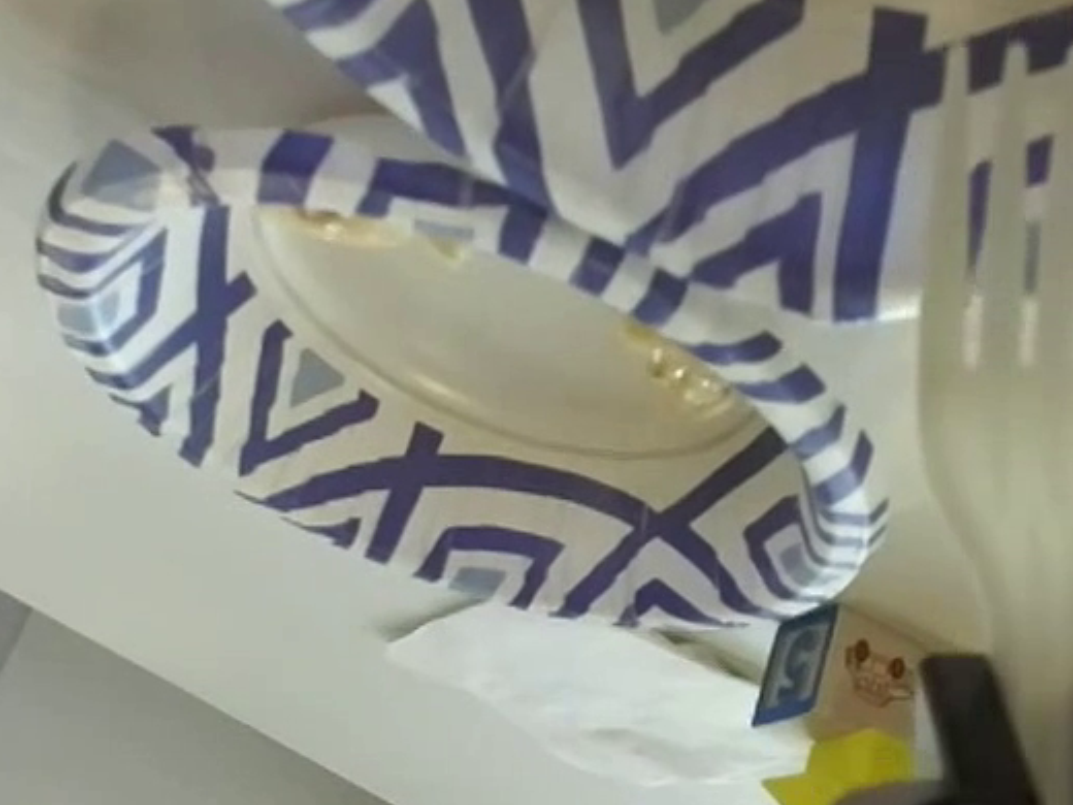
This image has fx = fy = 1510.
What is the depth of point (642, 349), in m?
0.290
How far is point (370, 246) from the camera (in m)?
0.281
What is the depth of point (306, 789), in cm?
122.8
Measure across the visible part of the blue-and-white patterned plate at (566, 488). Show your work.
Actual size ~ 14.3 cm
Opposite edges: (64, 178), (842, 584)
Apparent size = sqrt((842 - 64)**2 + (584 - 178)**2) = 878 px
